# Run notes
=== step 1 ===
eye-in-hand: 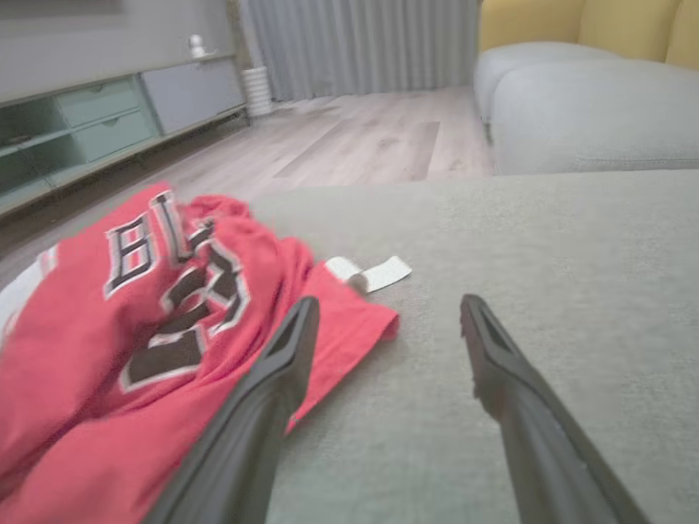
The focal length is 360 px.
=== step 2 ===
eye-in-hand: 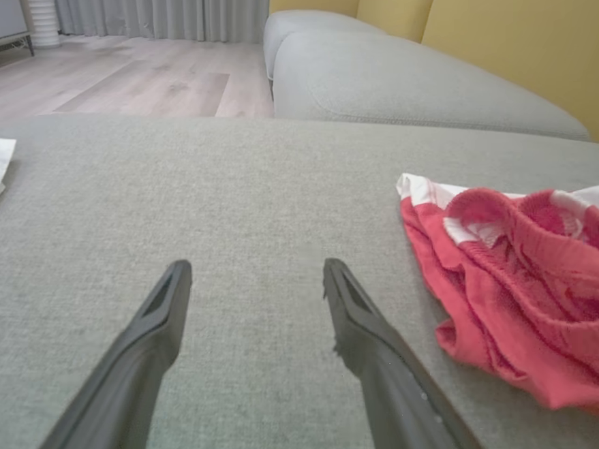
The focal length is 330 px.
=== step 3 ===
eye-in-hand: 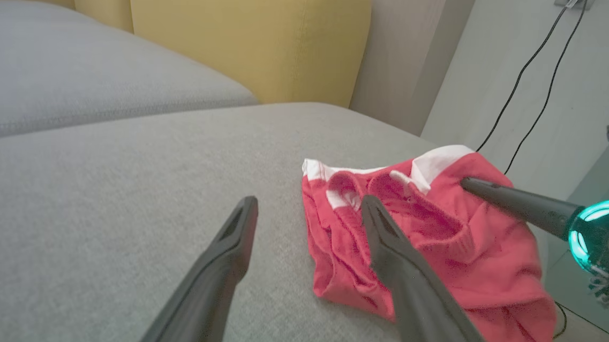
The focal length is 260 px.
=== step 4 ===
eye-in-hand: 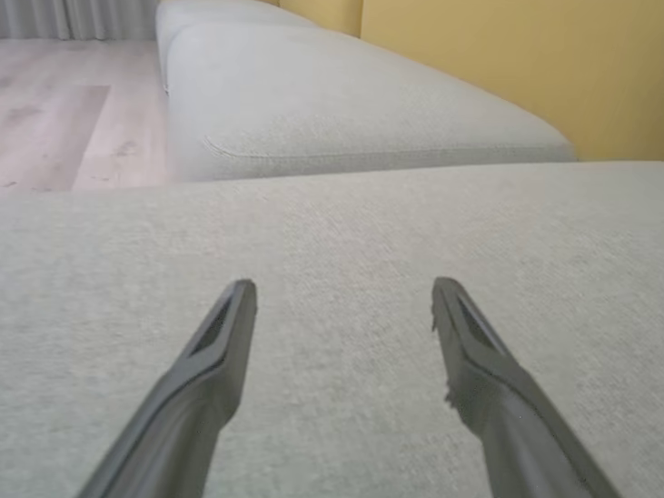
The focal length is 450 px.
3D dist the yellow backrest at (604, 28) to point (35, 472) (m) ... 0.80
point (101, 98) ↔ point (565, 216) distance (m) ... 1.96
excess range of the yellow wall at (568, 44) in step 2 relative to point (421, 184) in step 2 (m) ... 0.57
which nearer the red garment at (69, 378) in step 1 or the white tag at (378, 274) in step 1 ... red garment
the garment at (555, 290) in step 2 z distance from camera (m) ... 0.15
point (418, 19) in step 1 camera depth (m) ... 3.08
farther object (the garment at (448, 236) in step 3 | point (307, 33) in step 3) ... point (307, 33) in step 3
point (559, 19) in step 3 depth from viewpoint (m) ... 0.63
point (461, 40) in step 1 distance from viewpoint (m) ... 3.07
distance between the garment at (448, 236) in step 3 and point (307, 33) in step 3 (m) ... 0.60
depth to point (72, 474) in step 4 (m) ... 0.12
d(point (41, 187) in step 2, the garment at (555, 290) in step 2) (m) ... 0.31
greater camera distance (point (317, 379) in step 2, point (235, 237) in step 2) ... point (235, 237) in step 2
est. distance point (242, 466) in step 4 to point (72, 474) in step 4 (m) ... 0.05
